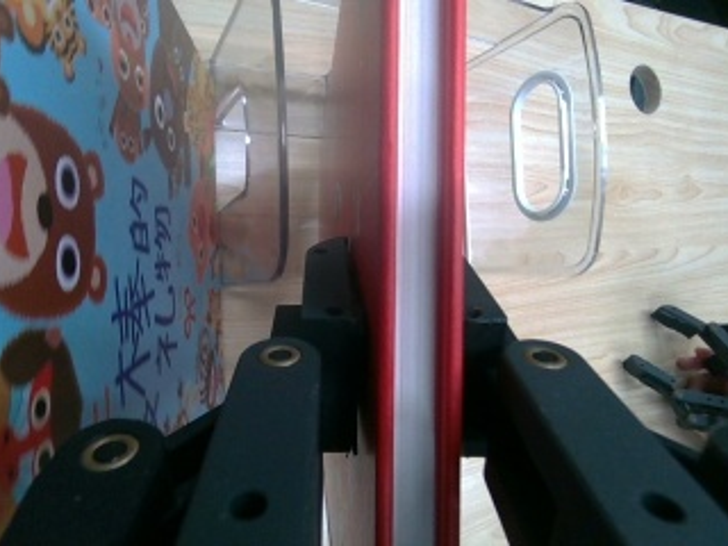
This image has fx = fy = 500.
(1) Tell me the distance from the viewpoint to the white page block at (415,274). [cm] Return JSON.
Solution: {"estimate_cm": 7.5}
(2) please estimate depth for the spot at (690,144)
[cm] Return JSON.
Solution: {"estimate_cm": 55.0}
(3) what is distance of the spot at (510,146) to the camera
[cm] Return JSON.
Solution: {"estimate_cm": 30.6}
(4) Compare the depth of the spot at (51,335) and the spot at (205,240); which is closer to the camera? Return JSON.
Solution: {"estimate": "spot at (51,335)"}
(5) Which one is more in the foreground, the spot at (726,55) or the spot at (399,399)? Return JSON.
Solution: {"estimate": "spot at (399,399)"}
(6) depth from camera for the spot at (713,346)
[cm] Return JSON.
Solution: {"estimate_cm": 47.6}
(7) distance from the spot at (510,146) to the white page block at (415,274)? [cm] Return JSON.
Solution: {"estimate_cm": 25.7}
